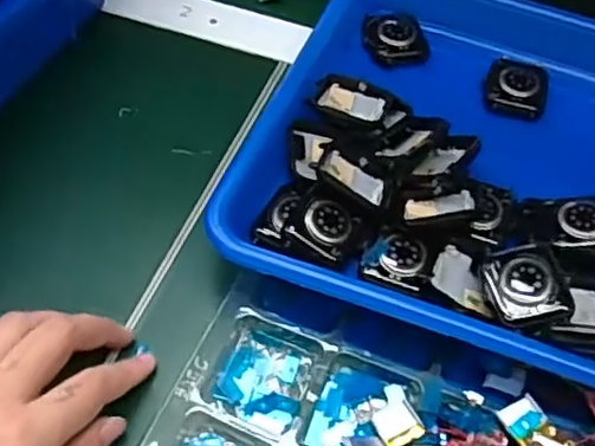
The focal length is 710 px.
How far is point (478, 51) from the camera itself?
1.487ft

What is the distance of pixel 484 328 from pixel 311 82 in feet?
0.555

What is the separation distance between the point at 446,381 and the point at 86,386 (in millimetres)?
161

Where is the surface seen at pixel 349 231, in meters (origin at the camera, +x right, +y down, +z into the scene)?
(0.026, 0.004, 0.360)

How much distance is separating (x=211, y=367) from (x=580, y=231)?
194mm

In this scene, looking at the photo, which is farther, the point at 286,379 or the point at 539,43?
the point at 539,43

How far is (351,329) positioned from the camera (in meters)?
0.346

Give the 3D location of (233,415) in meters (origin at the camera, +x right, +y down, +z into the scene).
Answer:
(-0.029, 0.088, 0.326)

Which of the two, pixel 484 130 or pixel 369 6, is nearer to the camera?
pixel 484 130

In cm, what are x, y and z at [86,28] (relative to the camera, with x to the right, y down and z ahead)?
(-13.9, -12.8, 48.1)

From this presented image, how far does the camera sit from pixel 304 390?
0.334 metres

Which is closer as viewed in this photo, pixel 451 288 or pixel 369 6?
pixel 451 288

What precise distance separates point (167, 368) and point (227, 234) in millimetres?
70

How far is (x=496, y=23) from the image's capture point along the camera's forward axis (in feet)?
1.529

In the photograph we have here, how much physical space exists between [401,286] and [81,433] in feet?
0.520

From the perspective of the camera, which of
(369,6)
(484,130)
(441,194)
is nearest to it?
(441,194)

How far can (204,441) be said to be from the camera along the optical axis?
319 mm

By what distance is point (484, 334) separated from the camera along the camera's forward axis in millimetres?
332

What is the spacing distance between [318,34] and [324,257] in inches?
5.95

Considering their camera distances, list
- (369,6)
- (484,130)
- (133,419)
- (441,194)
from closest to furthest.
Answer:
(133,419) → (441,194) → (484,130) → (369,6)

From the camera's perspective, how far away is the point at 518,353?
1.083 ft

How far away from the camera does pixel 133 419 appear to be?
32.2 cm

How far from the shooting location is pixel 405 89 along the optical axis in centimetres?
43.4
